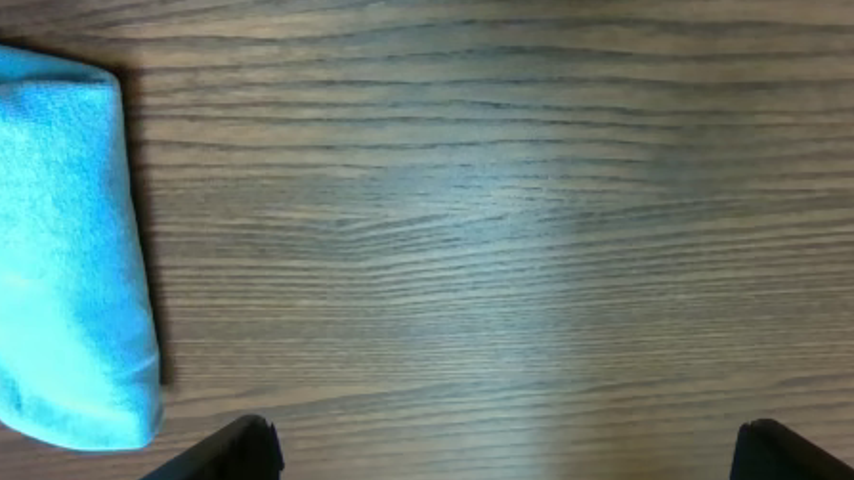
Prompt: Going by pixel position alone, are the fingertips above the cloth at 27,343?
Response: No

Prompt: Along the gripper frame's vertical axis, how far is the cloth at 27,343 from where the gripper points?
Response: Down by 0.056 metres

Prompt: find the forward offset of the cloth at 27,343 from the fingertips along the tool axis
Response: 0.104 metres

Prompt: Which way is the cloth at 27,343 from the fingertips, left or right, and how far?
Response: Left by 0.167 metres

